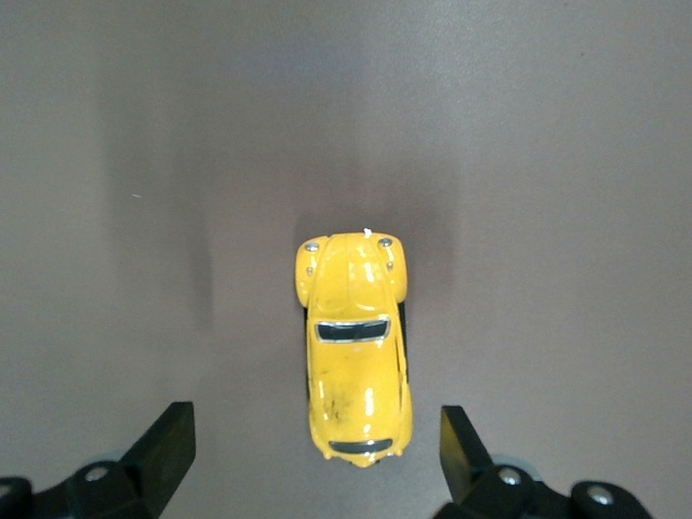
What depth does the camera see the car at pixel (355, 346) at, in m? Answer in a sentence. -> The depth of the car at pixel (355, 346) is 0.156 meters.
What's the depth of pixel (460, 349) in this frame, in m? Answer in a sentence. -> From where the picture was taken, pixel (460, 349) is about 0.195 meters away.
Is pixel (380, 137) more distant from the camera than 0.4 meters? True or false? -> false
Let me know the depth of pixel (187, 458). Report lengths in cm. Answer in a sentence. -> Pixel (187, 458) is at a depth of 14.3 centimeters.
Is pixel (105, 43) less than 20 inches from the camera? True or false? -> true
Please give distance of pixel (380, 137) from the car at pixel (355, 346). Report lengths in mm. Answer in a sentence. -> The distance of pixel (380, 137) from the car at pixel (355, 346) is about 92 millimeters.
